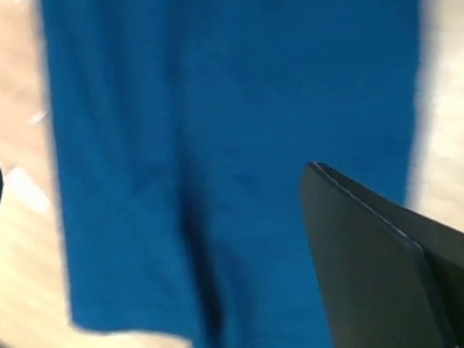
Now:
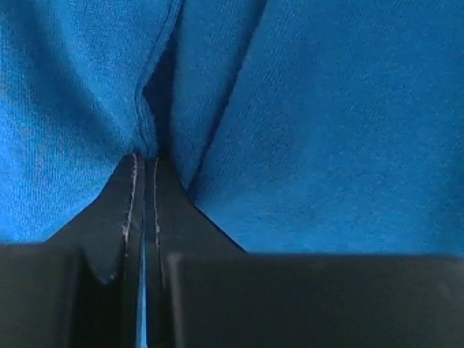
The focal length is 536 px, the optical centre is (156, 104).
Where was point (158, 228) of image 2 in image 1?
on the gripper
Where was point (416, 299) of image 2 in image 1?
on the gripper
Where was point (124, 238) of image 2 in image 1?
on the gripper
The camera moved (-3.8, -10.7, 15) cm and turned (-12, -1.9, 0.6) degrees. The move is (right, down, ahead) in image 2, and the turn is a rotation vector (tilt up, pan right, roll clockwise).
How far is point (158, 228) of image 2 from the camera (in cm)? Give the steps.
In image 1: it moves with the camera, so can't triangulate
Depth by eye ≈ 9.1 cm
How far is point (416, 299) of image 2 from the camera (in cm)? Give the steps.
In image 1: it moves with the camera, so can't triangulate
Depth by eye ≈ 3.2 cm
